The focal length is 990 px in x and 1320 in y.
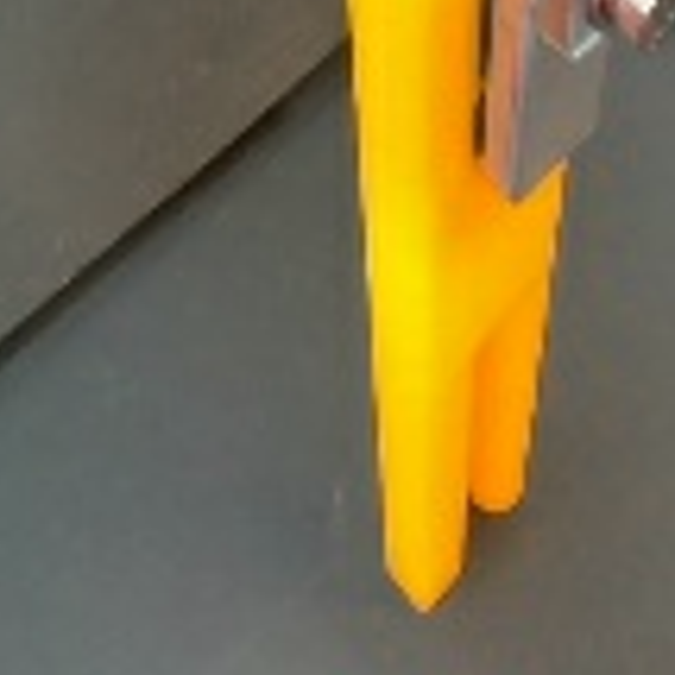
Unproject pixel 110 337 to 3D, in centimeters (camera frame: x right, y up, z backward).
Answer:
(-6.3, 0.0, -28.4)

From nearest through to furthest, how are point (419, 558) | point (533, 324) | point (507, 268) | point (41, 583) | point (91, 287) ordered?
point (507, 268)
point (533, 324)
point (419, 558)
point (41, 583)
point (91, 287)

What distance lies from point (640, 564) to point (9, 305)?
174mm

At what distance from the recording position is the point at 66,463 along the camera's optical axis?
26.8cm

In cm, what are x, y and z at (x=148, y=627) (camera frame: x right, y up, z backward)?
(-4.5, -5.2, -24.5)

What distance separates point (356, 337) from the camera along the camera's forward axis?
0.900ft

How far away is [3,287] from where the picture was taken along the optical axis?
0.905 ft

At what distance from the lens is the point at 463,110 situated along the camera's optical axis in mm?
142

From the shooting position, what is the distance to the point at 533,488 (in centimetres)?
24.8

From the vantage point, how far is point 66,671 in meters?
0.242

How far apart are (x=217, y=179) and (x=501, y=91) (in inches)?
7.31

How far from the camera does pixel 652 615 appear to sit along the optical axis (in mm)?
231

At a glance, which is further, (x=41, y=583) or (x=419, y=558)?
(x=41, y=583)

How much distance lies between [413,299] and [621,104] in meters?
0.163

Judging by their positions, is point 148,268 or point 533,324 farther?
point 148,268

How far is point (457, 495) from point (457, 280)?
0.186ft

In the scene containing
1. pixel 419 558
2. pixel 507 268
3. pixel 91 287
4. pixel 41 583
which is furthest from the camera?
pixel 91 287

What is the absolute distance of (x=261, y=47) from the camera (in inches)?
11.89

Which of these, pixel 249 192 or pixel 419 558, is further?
pixel 249 192

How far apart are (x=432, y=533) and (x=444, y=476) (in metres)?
0.014

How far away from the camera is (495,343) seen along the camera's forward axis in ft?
0.660

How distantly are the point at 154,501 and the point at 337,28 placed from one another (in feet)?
0.415

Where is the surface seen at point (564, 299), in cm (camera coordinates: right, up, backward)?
(6.4, 0.8, -27.2)
